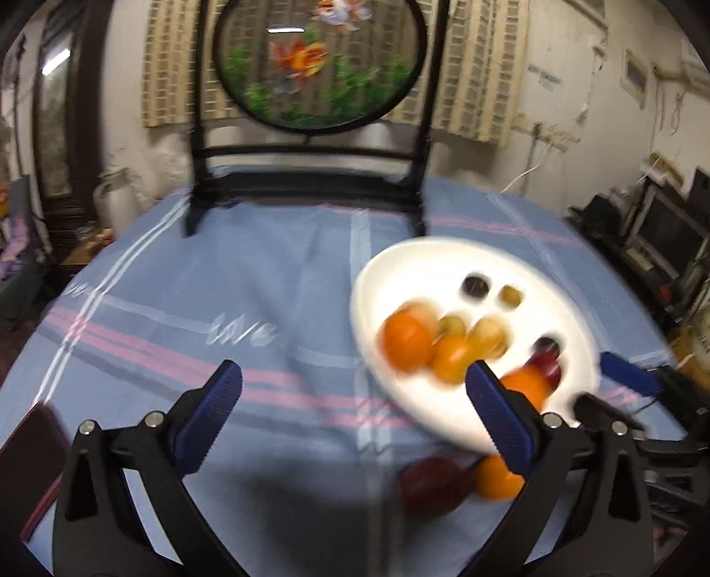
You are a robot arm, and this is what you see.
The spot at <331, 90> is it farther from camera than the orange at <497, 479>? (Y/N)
Y
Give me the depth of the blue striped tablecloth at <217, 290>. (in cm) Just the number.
25.8
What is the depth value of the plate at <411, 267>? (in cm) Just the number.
29.5
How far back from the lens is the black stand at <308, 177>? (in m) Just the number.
0.388
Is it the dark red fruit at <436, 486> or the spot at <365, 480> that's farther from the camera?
spot at <365, 480>
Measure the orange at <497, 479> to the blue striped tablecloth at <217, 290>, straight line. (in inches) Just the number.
11.3
